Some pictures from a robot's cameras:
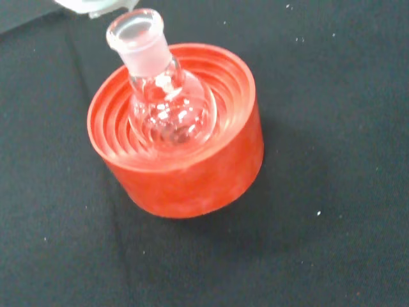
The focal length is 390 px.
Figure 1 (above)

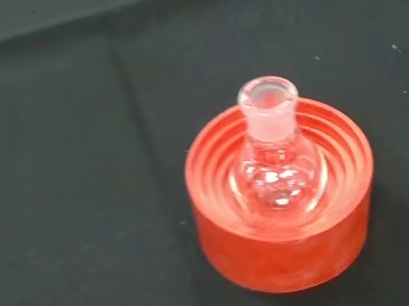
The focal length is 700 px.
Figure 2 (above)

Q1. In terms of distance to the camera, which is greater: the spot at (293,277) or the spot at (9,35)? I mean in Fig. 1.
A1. spot at (9,35)

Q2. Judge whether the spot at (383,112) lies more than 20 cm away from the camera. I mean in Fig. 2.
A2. yes

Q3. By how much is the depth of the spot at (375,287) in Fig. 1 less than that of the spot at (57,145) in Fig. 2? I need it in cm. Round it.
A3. 26

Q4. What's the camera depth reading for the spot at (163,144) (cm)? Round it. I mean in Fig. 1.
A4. 21

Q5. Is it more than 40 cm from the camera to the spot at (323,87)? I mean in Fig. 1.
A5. no

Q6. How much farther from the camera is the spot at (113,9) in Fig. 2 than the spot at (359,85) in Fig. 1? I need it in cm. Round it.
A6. 27

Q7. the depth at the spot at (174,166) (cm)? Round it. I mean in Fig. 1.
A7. 19

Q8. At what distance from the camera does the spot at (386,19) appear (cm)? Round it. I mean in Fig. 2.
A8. 49

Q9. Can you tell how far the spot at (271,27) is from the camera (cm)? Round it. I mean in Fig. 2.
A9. 50

